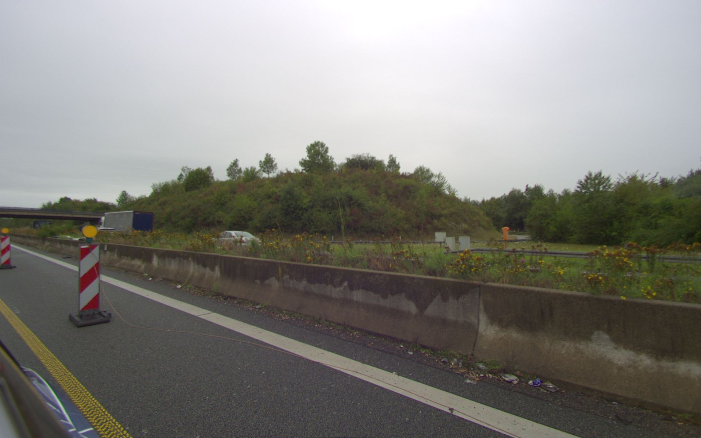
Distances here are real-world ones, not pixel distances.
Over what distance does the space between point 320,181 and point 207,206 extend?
25.3 meters

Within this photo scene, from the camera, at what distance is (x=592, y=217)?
36.0 meters

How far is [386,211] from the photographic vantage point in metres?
60.3

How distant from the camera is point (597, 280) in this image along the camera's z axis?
11.8 ft

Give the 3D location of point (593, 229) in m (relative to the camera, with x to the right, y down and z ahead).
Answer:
(26.32, 1.16, 38.61)

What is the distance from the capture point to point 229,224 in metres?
61.0

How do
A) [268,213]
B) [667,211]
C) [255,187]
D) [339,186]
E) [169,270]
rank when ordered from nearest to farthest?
[169,270] → [667,211] → [268,213] → [339,186] → [255,187]

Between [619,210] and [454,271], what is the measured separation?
39.9m

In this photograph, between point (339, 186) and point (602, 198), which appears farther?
point (339, 186)

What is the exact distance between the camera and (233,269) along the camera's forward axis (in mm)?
7558

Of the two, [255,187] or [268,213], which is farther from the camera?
[255,187]

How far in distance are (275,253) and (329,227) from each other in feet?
156

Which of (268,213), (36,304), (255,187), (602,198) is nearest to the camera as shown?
(36,304)

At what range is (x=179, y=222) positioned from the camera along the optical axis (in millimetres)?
72603

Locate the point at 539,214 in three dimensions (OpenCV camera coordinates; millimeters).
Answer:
(23757, -398, 44638)

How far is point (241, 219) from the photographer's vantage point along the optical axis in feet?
197

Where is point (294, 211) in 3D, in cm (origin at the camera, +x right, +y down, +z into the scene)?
(-811, -101, 5818)

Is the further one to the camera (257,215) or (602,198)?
(257,215)

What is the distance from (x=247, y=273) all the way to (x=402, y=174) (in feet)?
241

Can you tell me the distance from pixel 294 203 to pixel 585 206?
127ft

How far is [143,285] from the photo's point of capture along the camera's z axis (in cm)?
912

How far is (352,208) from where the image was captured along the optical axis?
58.5 meters

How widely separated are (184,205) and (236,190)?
12.3 m
